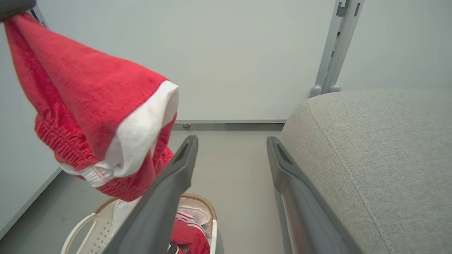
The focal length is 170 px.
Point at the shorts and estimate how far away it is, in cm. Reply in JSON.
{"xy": [88, 92], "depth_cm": 10.8}
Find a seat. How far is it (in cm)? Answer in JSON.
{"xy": [370, 147], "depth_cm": 24.9}
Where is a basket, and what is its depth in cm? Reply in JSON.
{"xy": [201, 206], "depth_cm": 41.5}
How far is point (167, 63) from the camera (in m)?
0.638
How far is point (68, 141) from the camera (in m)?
0.124
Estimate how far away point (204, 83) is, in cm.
67.9
